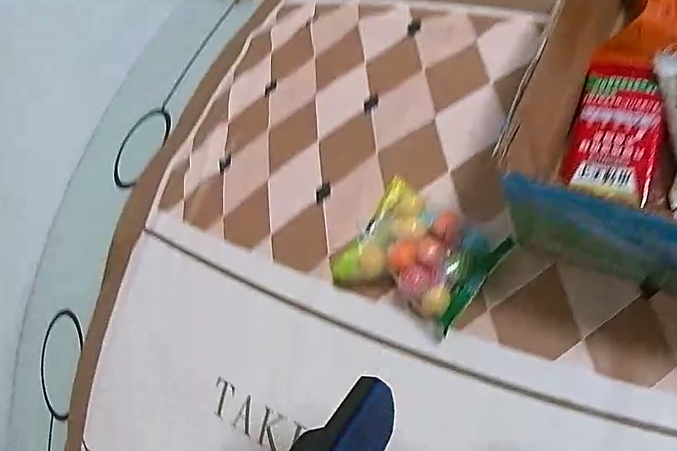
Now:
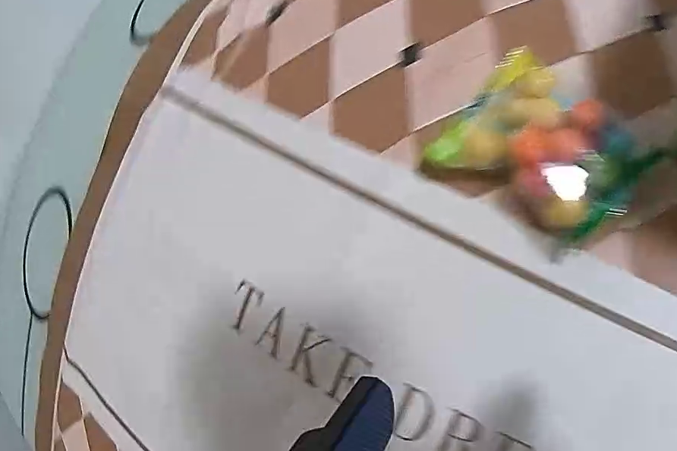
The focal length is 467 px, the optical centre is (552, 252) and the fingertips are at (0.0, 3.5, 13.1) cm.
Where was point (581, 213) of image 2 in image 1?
[444, 302]
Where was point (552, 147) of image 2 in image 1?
[416, 254]
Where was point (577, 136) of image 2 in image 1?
[434, 243]
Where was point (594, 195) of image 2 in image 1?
[451, 287]
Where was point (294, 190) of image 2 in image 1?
[250, 307]
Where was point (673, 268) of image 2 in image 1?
[535, 334]
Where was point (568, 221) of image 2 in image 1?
[435, 309]
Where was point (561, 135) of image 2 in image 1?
[422, 243]
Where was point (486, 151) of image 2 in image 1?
[374, 263]
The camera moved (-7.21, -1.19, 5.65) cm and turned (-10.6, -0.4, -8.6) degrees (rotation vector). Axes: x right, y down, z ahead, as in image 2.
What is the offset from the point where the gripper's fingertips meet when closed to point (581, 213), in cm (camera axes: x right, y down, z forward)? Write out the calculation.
In image 1: (444, 302)
Lens distortion: small
Without the rotation = (444, 302) rotated by (10.6, 0.4, 8.6) degrees = (448, 199)
Parallax in x = 448 - 581 = -133 px
Pixels from centre = 448 - 552 = -104 px
Depth = (focal length * move right - pixels from centre * move ahead) / parallax = (467 * (-7.21) - (-104) * 5.65) / (-133) = (-3367.07 - (-587.6)) / (-133) = -2779.47 / (-133) = 20.9 cm
Right of the camera = (x - centre x) * depth / focal length = (581 - 552) * 20.9 / 467 = 1.3 cm
Down from the camera = (y - centre y) * depth / focal length = (213 - 252) * 20.9 / 467 = -1.7 cm
Offset = (right, down, depth) - fingertips = (1.3, -1.7, 20.9) - (0.0, 3.5, 13.1) = (1.3, -5.2, 7.8) cm
Between the fingers? no
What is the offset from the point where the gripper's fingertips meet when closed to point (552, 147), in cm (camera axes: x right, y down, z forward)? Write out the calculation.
In image 1: (416, 254)
Lens distortion: small
Without the rotation = (416, 254) rotated by (10.6, 0.4, 8.6) degrees = (425, 146)
Parallax in x = 425 - 552 = -127 px
Pixels from centre = 425 - 552 = -127 px
Depth = (focal length * move right - pixels from centre * move ahead) / parallax = (467 * (-7.21) - (-127) * 5.65) / (-127) = (-3367.07 - (-717.55)) / (-127) = -2649.52 / (-127) = 20.9 cm
Right of the camera = (x - centre x) * depth / focal length = (552 - 552) * 20.9 / 467 = 0.0 cm
Down from the camera = (y - centre y) * depth / focal length = (147 - 252) * 20.9 / 467 = -4.7 cm
Offset = (right, down, depth) - fingertips = (0.0, -4.7, 20.9) - (0.0, 3.5, 13.1) = (0.0, -8.2, 7.8) cm
Between the fingers? no
